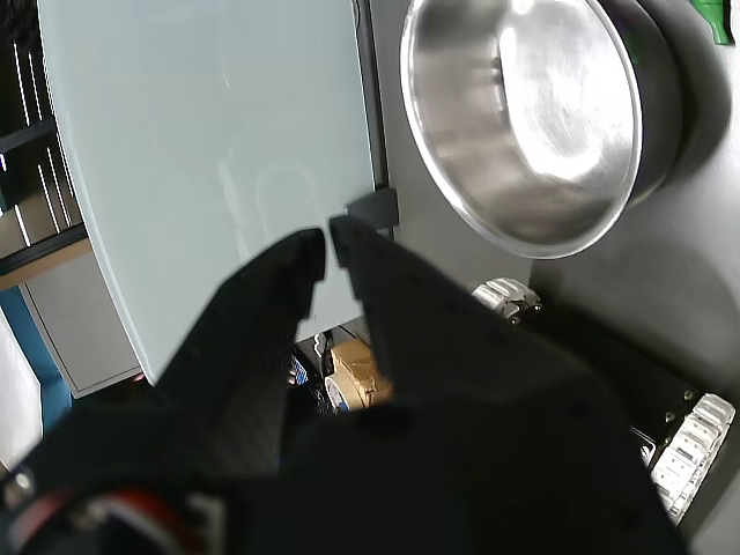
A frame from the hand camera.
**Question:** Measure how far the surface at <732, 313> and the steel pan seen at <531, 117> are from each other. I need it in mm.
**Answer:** 234 millimetres

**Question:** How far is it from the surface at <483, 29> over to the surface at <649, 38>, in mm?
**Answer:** 163 millimetres

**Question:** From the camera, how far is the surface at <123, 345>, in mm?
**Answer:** 3793 millimetres

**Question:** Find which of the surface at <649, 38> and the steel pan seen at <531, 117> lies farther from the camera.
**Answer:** the steel pan seen at <531, 117>

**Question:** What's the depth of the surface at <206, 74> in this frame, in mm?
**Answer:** 472 millimetres

